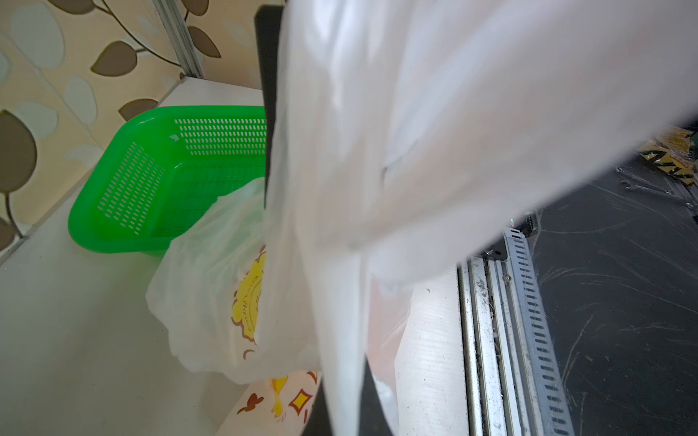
farther from camera (the surface at (605, 224) vs the surface at (611, 294)):
surface at (605, 224)
measured distance the surface at (611, 294) to the surface at (597, 261) (cm):
5.7
the surface at (597, 261) depth (cm):
43.6
farther from camera (the surface at (141, 325) vs the surface at (510, 269)):
surface at (510, 269)
distance the surface at (605, 224) to the surface at (510, 269) (cm):
25.2
the surface at (462, 280) camera distance (cm):
40.3
